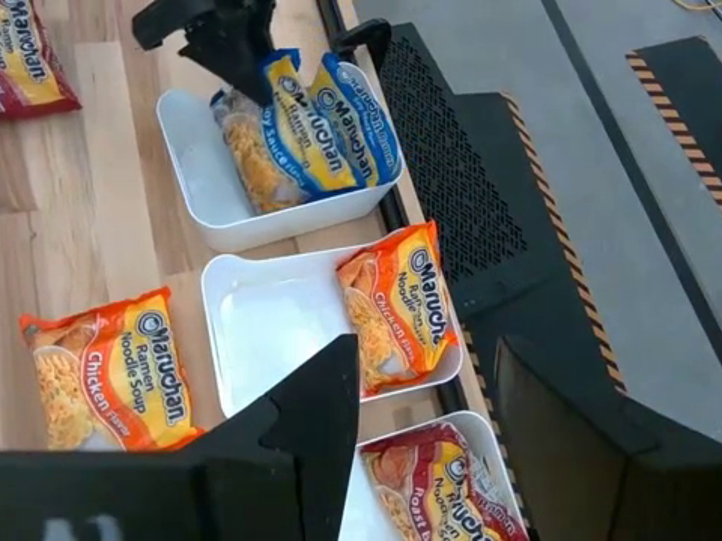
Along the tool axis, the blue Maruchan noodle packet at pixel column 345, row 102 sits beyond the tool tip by 15 in.
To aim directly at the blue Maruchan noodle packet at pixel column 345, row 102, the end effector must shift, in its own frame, up.
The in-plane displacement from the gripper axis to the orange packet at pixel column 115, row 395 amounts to 9 in to the left and 6 in down.
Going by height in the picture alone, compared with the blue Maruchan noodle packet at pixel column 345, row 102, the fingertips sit lower.
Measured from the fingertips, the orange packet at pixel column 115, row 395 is 14 in away.
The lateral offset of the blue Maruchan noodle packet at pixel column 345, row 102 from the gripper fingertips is 2 in to the left.
